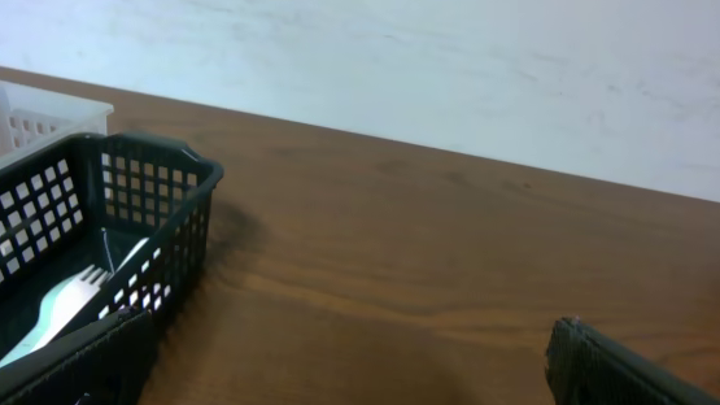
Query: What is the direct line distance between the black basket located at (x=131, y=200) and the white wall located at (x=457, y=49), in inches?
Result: roughly 16 inches
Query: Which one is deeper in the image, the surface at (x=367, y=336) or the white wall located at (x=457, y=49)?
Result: The white wall located at (x=457, y=49), I'd say.
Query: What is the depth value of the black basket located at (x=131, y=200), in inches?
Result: Approximately 13 inches.
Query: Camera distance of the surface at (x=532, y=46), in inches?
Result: Estimated at 21 inches.
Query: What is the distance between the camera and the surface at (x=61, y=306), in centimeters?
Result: 27 centimeters from the camera.
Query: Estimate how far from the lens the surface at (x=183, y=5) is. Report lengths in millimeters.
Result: Roughly 538 millimeters.
